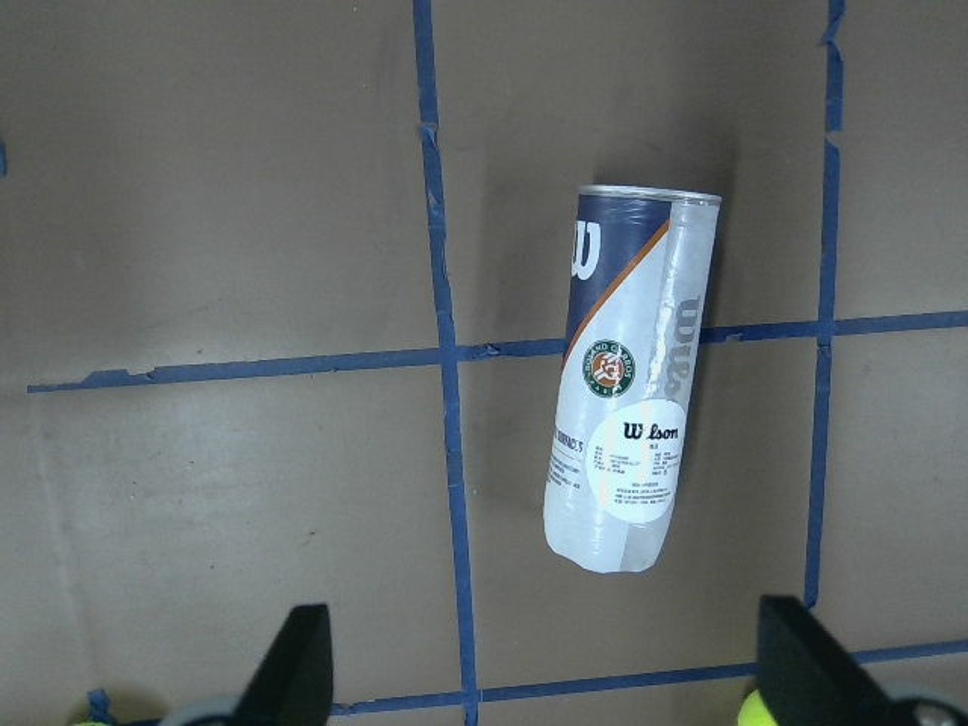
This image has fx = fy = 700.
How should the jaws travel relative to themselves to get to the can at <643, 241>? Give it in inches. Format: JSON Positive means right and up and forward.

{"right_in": 2.6, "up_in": 4.0, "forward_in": 8.0}

